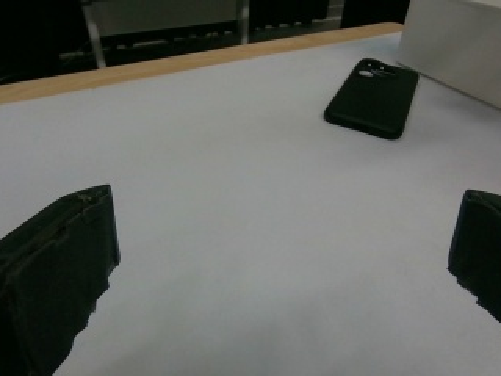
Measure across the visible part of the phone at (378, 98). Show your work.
True size ≈ 7.2 cm
Endpoints: (341, 87), (408, 107)
Size in pixels = √((408 - 341)² + (107 - 87)²) = 70 px
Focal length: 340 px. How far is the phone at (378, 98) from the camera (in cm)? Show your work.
Depth = focal length · true size / size in pixels = 340 · 7.2 / 70 = 35.0 cm
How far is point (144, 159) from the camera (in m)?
0.28
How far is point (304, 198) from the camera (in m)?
0.25
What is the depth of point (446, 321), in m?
0.18
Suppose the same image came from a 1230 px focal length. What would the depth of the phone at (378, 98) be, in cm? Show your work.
Depth = focal length · true size / size in pixels = 1230 · 7.2 / 70 = 126.5 cm
